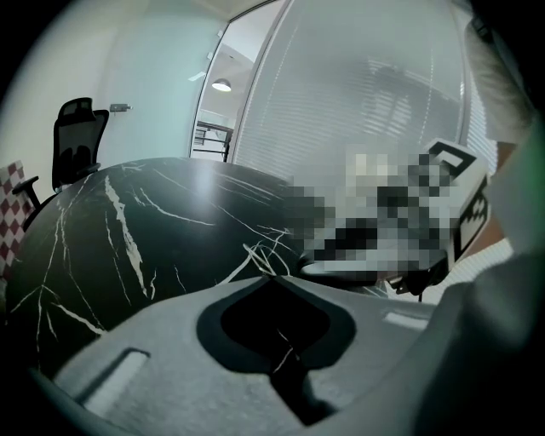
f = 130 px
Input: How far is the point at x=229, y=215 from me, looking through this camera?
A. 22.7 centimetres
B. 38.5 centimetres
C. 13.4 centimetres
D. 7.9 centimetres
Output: A
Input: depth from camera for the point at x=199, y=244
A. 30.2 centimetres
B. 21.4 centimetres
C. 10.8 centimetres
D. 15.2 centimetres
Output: D
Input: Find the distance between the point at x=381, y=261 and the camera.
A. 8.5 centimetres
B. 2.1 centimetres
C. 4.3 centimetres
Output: A
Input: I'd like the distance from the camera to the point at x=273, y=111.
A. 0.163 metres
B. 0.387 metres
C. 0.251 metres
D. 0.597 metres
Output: D
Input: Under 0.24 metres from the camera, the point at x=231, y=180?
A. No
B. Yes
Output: A
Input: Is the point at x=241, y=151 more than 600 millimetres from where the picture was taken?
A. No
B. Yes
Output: B
